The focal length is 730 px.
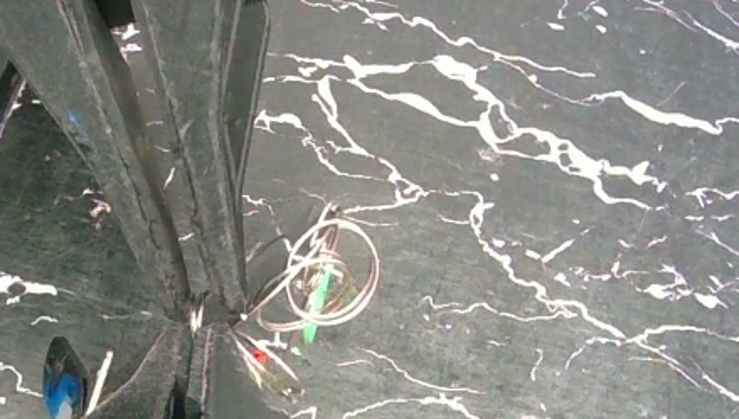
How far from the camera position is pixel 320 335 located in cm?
28.0

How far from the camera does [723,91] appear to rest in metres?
0.393

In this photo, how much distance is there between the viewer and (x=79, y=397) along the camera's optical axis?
24.4 cm

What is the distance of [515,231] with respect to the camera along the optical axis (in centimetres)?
32.5

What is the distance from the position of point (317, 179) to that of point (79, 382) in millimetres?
128

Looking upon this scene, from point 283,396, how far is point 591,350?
12.7 cm

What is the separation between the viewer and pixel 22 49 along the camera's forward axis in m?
0.119

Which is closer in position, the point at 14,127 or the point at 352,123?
the point at 14,127

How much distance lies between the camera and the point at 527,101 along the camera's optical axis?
0.359 m

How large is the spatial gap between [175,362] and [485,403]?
194 mm

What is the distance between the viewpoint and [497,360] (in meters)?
0.295

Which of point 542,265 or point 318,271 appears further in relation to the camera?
point 542,265

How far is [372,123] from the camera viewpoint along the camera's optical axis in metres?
0.332

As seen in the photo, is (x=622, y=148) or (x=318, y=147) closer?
(x=318, y=147)

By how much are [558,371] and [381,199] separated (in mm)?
97

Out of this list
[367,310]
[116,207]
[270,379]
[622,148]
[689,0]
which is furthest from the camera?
[689,0]

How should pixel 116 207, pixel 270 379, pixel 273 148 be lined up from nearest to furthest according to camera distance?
1. pixel 116 207
2. pixel 270 379
3. pixel 273 148

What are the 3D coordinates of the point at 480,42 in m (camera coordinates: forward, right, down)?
(0.369, 0.051, -0.079)

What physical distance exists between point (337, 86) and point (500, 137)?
0.252 feet

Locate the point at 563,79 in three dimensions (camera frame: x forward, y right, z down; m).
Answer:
(0.371, 0.089, -0.061)

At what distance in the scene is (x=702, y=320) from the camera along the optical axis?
0.329 meters

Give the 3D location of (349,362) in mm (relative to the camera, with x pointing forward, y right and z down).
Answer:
(278, -8, 58)

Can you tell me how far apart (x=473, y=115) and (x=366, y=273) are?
3.82 inches
